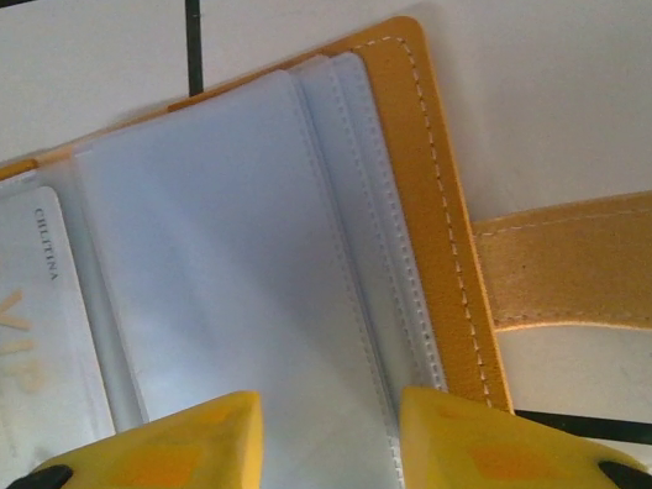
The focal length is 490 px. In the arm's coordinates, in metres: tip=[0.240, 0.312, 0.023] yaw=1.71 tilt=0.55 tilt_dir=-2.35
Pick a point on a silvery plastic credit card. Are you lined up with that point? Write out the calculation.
Silvery plastic credit card: at (20, 400)
Going straight down, the gripper lands at: (336, 408)
Gap right in the picture ≈ -0.086 m
Gap up in the picture ≈ -0.008 m
Picture right, in the arm's axes = (cos(yaw), sin(yaw)) = (cos(1.71), sin(1.71)) = (-0.139, 0.990)
Picture up, in the arm's axes = (-sin(yaw), cos(yaw)) = (-0.990, -0.139)
Move = gap right × picture right + gap up × picture up = -0.086 × (-0.139, 0.990) + (-0.008) × (-0.990, -0.139) = (0.020, -0.084) m
New position = tip + move = (0.240, 0.312) + (0.020, -0.084) = (0.260, 0.228) m
Distance to move = √(0.020² + (-0.084)²) = 0.086 m
Lined up (within 0.02 m)? 0.086 ≥ 0.02, so no
